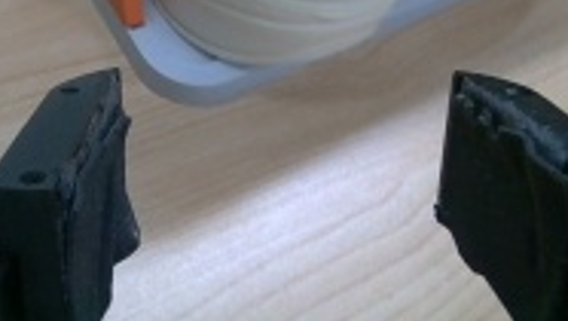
**How far apart are the spot at [306, 160] and the spot at [352, 120] in real space, point to point in centimeters?**
2.6cm.

**Looking at this photo, what's the depth of the spot at [218, 25] in centimeters?**
20.8cm.

**dist the spot at [334, 191] to the spot at [47, 313] in centimeters?**
15.8cm.

**Depth estimate for the spot at [279, 16], please. Use centimeters.**
19.8cm.

**Range to the spot at [47, 313] in centimeters?**
7.4cm.

**Is it more than 10cm from the camera to the spot at [352, 120]?**
Yes.

**If you stretched a string from the spot at [279, 16] straight to the spot at [218, 25], how long would it be in centimeters?**
2.2cm.

